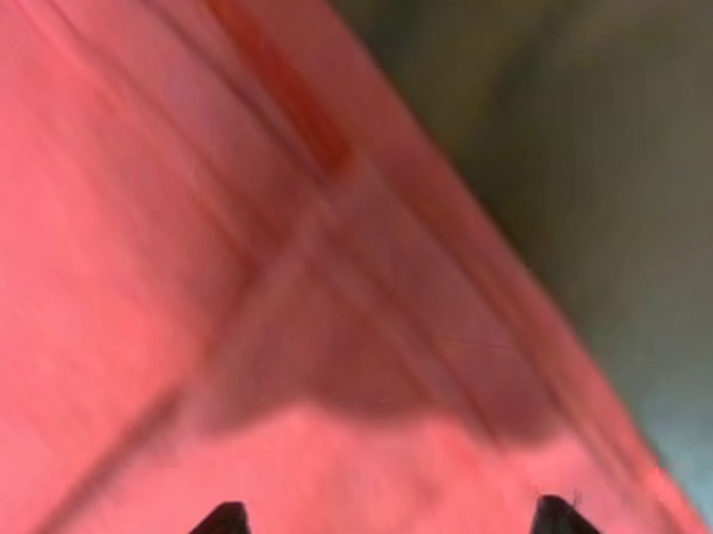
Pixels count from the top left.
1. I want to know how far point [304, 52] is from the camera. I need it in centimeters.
12
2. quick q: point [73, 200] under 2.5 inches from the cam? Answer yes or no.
no
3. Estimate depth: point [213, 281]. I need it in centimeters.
13
